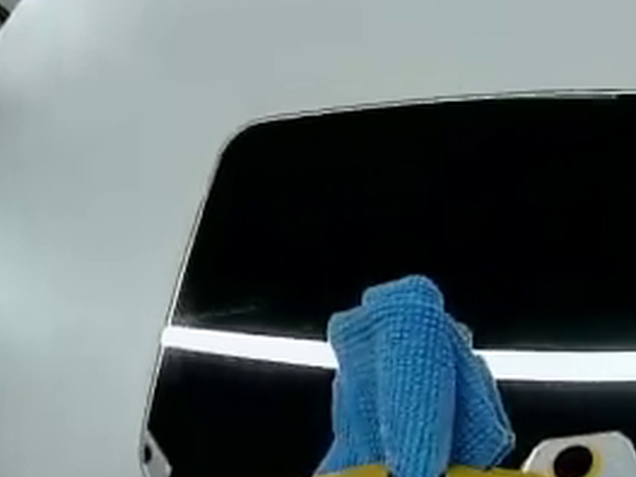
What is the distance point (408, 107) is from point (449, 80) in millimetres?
21

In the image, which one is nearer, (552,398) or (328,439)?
(552,398)

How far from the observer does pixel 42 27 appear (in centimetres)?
52.5

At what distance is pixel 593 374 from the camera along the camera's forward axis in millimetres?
114

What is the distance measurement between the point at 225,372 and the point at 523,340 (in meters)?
0.099

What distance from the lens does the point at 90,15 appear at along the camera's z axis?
0.436m

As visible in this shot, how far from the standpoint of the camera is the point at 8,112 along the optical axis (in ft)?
1.412

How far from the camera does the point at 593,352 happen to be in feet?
0.382

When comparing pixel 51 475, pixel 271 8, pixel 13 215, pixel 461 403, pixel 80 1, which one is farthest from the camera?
pixel 80 1

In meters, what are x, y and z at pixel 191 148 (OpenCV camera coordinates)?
(-0.063, -0.044, 0.241)

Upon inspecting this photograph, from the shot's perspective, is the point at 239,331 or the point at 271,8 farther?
the point at 271,8

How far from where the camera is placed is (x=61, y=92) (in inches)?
14.56

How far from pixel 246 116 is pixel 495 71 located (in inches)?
4.49

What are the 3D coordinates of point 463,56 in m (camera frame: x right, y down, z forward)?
(0.057, -0.074, 0.188)

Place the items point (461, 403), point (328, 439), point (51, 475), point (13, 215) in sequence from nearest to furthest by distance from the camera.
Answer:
point (461, 403)
point (328, 439)
point (51, 475)
point (13, 215)

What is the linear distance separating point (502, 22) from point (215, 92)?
14.6 cm

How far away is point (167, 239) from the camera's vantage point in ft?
0.719

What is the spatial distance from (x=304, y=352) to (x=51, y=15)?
59.0 cm

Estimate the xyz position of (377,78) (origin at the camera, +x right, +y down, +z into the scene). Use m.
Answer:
(0.024, -0.067, 0.204)

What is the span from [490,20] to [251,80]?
0.388ft

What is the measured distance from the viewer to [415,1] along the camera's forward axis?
0.716 feet

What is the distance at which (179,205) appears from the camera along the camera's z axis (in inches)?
8.89

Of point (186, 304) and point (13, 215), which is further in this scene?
point (13, 215)
